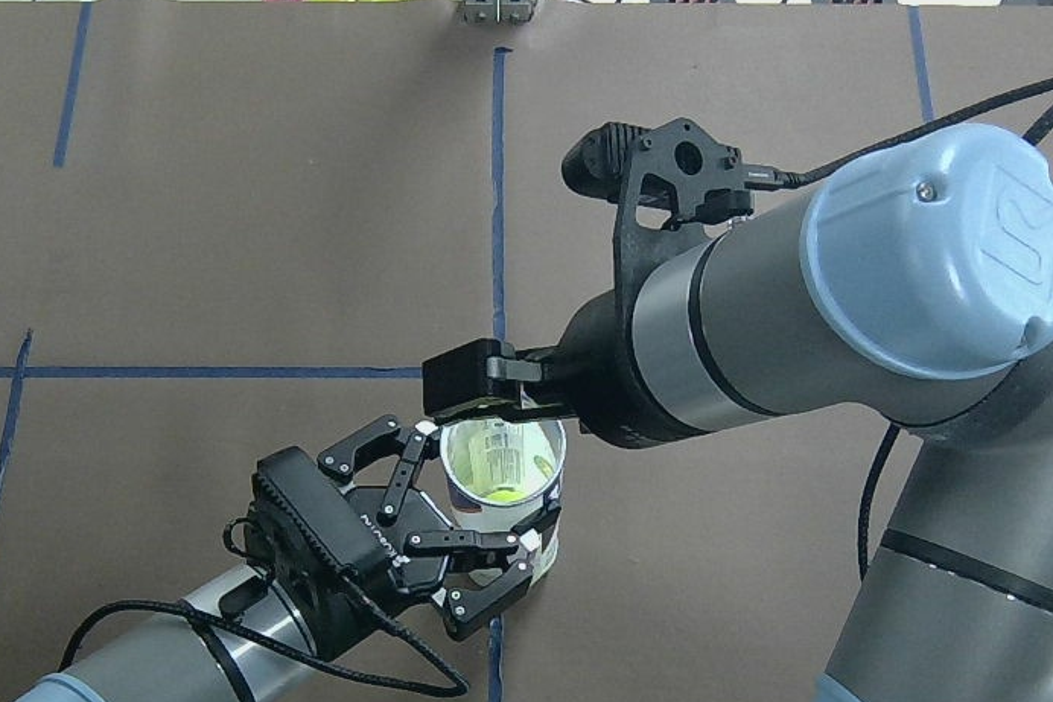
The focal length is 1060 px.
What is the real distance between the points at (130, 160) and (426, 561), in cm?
57.4
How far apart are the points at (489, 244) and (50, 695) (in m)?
0.56
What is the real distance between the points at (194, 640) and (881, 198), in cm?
39.6
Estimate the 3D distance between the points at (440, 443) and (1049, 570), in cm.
36.7
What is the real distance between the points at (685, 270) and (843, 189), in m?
0.08
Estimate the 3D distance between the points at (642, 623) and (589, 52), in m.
0.56
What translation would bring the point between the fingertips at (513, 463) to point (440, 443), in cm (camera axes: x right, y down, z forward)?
-4.4, -1.1, -3.0
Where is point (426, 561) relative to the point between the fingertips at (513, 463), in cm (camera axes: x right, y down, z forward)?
-5.0, 5.9, -5.8
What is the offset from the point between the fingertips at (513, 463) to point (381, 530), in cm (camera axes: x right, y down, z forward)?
-7.8, 4.1, -5.3
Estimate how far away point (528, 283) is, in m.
0.93
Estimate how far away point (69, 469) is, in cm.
86.2
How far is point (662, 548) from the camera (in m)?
0.84
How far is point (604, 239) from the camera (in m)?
0.94
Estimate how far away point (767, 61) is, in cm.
101.8
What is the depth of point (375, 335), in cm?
90.8
